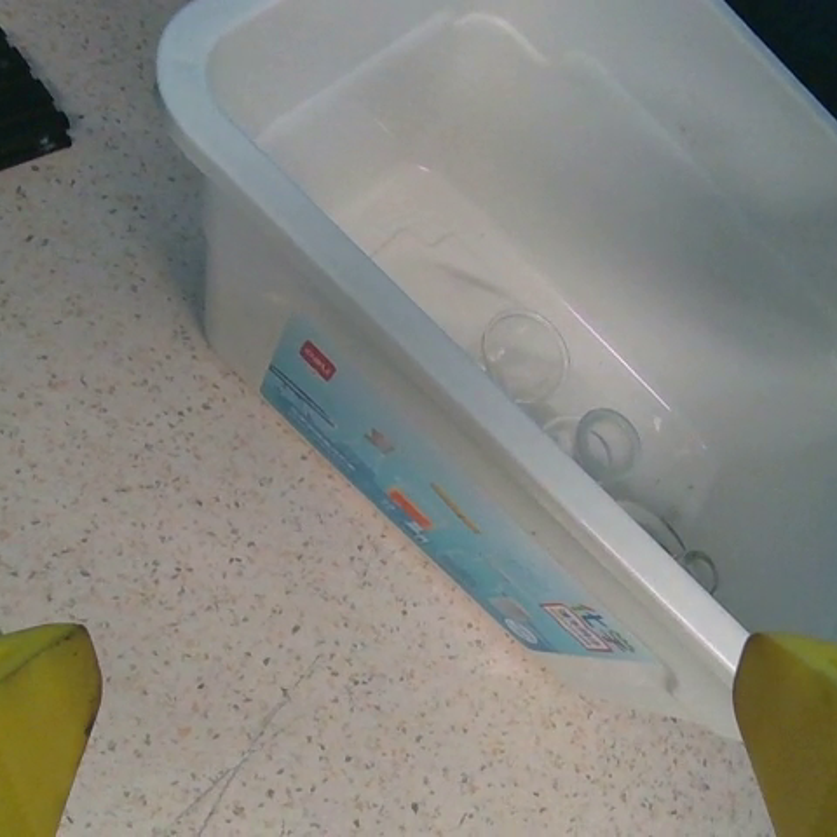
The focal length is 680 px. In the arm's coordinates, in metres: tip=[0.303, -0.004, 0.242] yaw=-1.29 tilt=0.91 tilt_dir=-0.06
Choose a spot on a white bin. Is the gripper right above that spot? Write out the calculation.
White bin: pixel (611, 170)
Going straight down, the gripper lands at: (209, 671)
Offset right in the picture ≈ 0.165 m
Offset up in the picture ≈ 0.245 m
Picture right, in the arm's axes = (cos(yaw), sin(yaw)) = (cos(-1.29), sin(-1.29)) = (0.277, -0.961)
Picture up, in the arm's axes = (-sin(yaw), cos(yaw)) = (0.961, 0.277)
Move = offset right * picture right + offset up * picture up = 0.165 * (0.277, -0.961) + 0.245 * (0.961, 0.277) = (0.281, -0.091) m
Goal = tip + move = (0.303, -0.004) + (0.281, -0.091) = (0.584, -0.095) m
Length of the move = sqrt(0.281^2 + (-0.091)^2) = 0.295 m
Lined up (within 0.02 m)? 0.295 >= 0.02, so no
